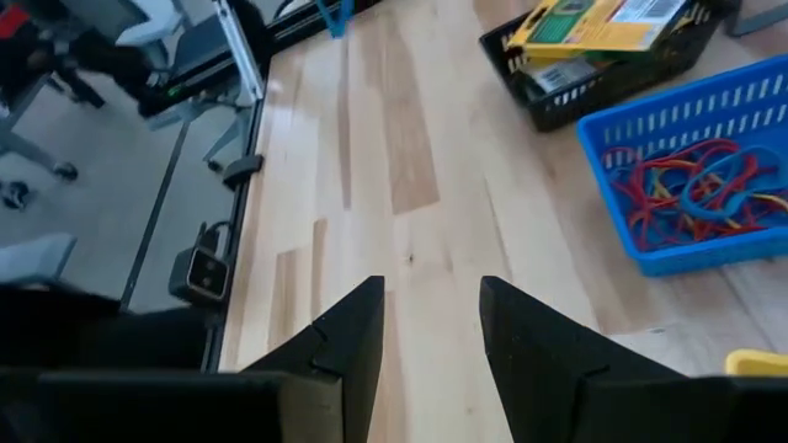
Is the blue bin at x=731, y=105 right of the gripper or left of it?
Right
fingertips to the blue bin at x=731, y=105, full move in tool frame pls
Right by 210 mm / up by 38 mm / forward by 175 mm
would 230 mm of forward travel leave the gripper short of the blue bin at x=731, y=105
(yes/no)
No
